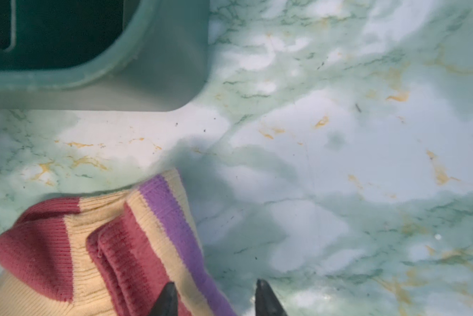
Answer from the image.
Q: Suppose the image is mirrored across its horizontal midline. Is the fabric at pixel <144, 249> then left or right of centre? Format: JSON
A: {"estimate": "left"}
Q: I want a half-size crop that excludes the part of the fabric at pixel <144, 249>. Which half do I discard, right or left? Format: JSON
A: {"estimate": "left"}
